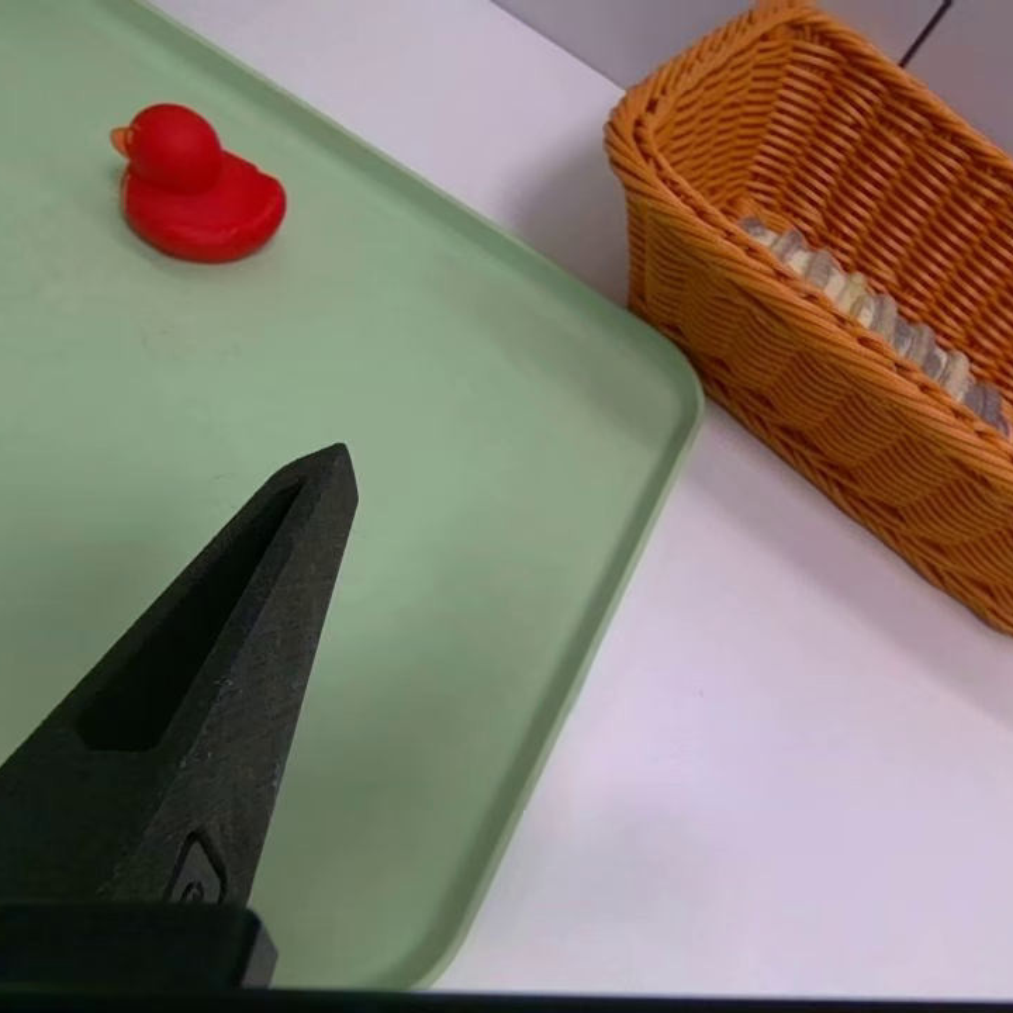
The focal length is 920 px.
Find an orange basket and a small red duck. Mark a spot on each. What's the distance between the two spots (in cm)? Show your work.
Orange basket: at (778, 128), depth ≈ 43.1 cm
Small red duck: at (203, 201), depth ≈ 29.4 cm
Offset across the image ≈ 22.5 cm
Depth offset = 43.1 - 29.4 = 13.7 cm
Total distance = √(offset across the image² + depth offset²) = √(22.5² + 13.7²) = 26.3 cm
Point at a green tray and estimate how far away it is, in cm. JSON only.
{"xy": [16, 396], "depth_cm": 26.0}
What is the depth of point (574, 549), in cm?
31.1
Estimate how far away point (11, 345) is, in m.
0.27
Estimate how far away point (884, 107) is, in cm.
41.8
